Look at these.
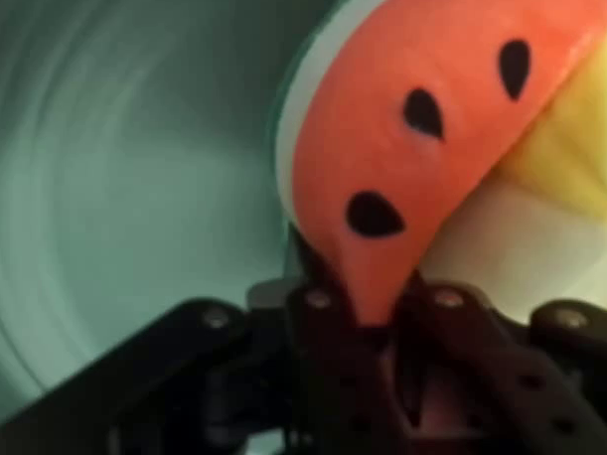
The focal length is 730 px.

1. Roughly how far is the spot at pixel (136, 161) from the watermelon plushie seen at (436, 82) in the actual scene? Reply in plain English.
Roughly 9.3cm in a straight line.
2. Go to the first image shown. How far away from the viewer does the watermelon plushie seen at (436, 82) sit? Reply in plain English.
Close to 14.1cm.
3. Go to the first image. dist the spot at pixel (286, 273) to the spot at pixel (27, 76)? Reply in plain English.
It's about 8.5cm.
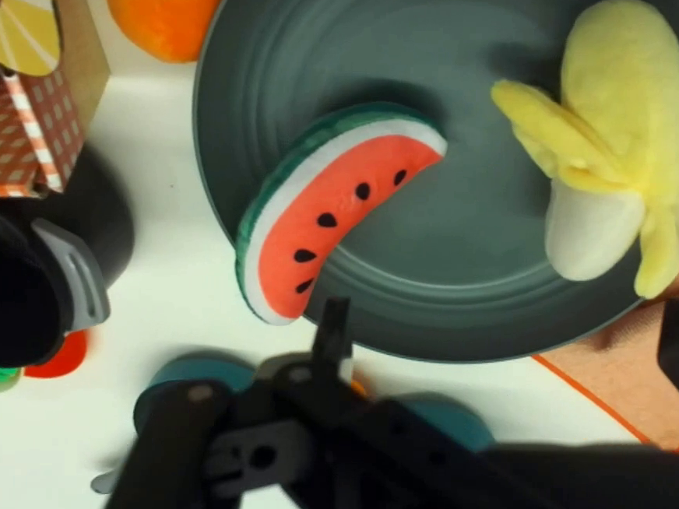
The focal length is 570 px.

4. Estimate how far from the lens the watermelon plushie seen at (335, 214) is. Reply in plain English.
It's roughly 27.2cm from the lens.
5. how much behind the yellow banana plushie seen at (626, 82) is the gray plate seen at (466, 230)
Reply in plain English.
That's about 10.7cm.
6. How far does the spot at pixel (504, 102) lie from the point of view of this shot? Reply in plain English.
About 24.4cm from the camera.
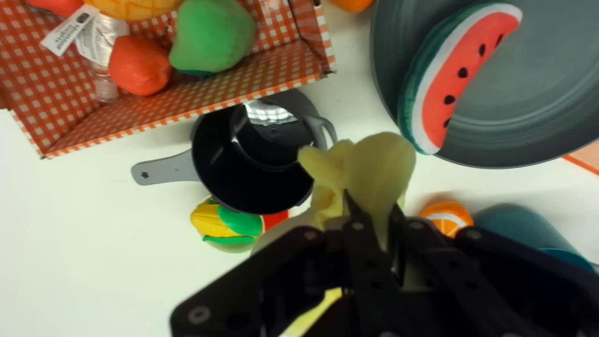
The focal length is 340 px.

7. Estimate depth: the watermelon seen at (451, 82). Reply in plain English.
Somewhere near 28.0cm.
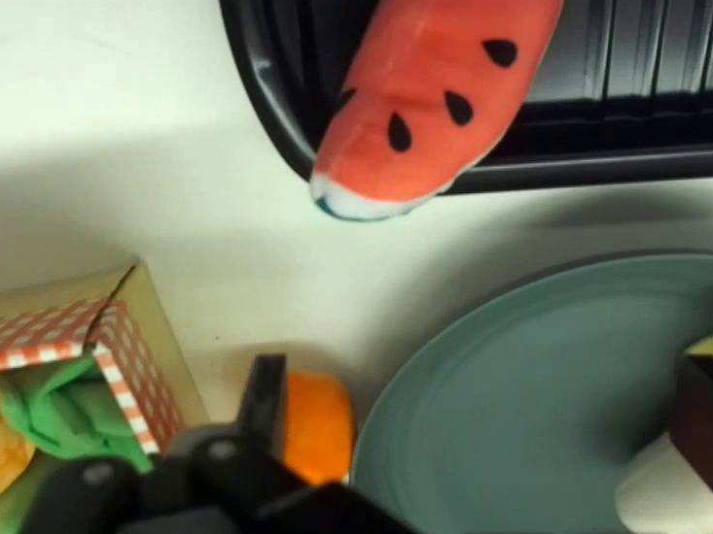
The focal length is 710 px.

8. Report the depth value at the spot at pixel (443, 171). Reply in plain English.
20.1cm, roughly.
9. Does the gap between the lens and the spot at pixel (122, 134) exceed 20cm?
yes
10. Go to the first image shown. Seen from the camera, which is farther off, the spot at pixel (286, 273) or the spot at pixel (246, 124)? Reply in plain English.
Looks like the spot at pixel (246, 124).
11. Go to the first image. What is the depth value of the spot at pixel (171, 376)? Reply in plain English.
The depth is 10.5cm.
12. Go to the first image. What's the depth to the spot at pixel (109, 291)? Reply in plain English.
Maybe 21.9cm.
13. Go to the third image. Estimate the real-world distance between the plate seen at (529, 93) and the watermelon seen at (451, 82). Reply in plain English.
Around 11.2cm.
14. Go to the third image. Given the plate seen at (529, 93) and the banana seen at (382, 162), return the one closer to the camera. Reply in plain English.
That would be the banana.
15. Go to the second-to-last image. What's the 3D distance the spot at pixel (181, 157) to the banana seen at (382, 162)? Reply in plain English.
About 21.5cm apart.
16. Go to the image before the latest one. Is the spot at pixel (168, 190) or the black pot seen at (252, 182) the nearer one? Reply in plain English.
The black pot seen at (252, 182), it seems.
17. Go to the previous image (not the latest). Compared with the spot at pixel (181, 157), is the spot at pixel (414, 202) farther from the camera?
yes
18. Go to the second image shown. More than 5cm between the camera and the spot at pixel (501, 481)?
yes
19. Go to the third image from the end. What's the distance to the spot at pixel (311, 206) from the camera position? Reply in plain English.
Its depth is about 26.9cm.
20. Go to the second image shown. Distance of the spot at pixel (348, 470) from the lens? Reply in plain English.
Its depth is about 9.5cm.
